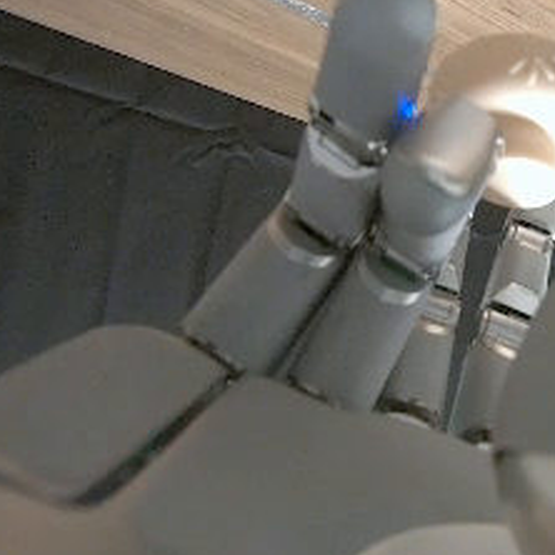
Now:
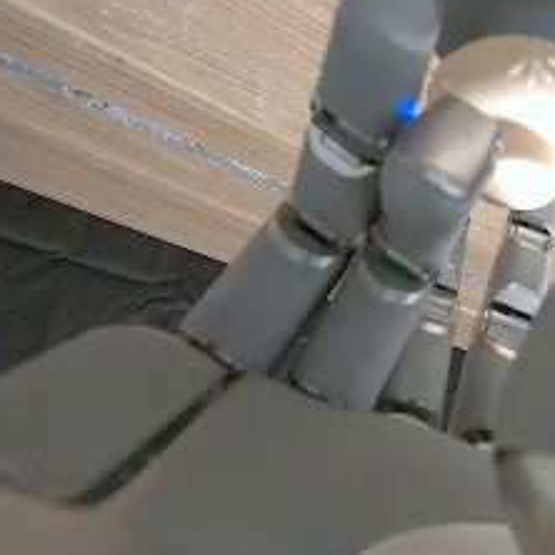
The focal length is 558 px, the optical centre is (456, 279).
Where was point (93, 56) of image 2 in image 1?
out of view
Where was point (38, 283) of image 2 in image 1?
[111, 132]
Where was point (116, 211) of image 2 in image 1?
[171, 59]
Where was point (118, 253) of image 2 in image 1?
[177, 102]
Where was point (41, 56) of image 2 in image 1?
out of view
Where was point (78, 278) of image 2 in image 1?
[145, 126]
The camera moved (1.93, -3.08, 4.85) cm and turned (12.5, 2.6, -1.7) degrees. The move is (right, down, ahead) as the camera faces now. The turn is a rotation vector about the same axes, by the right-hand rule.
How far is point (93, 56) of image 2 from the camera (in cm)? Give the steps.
Match in image 1: out of view, so can't triangulate
Estimated depth ≈ 34.6 cm
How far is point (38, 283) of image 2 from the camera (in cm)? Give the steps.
Match in image 1: (111, 132)
Lens distortion: small, but non-square pixels can throw off triangulation
Estimated depth ≈ 56.0 cm
